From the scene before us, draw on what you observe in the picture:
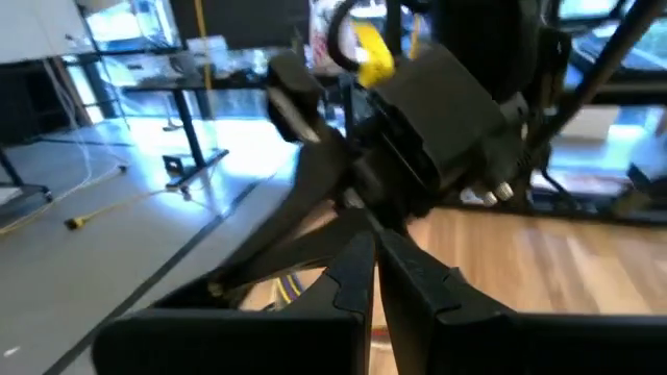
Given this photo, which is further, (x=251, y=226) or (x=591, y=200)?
(x=251, y=226)

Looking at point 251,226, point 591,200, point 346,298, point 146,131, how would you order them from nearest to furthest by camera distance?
1. point 346,298
2. point 591,200
3. point 251,226
4. point 146,131

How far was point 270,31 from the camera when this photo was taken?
124.75 inches

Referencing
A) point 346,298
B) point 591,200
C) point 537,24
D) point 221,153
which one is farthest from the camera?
point 221,153

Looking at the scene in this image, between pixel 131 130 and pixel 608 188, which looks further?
pixel 131 130

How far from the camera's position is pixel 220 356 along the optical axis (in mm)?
36

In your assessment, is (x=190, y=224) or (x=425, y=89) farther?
(x=190, y=224)

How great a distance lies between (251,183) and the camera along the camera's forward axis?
2.625 m

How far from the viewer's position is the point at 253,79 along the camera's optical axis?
198.0 centimetres

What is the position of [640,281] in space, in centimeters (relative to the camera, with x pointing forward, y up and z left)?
(43.2, -11.8, -39.4)

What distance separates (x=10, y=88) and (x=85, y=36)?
0.861 meters

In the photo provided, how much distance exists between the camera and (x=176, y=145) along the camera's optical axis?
11.237ft

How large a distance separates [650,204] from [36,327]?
7.133 ft

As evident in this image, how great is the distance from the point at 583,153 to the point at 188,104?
3089 millimetres

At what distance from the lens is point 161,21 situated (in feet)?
10.519

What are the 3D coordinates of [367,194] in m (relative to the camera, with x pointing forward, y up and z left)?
(0.170, -0.002, -0.016)

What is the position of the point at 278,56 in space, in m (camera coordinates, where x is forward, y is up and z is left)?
(0.185, 0.074, 0.032)

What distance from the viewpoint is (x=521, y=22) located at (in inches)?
6.57

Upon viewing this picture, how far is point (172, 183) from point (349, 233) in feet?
9.292

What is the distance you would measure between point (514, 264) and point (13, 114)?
15.060 ft

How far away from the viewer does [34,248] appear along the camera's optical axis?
6.739ft

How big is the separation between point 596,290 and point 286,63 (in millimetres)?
477

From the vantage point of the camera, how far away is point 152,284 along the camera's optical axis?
170.0cm
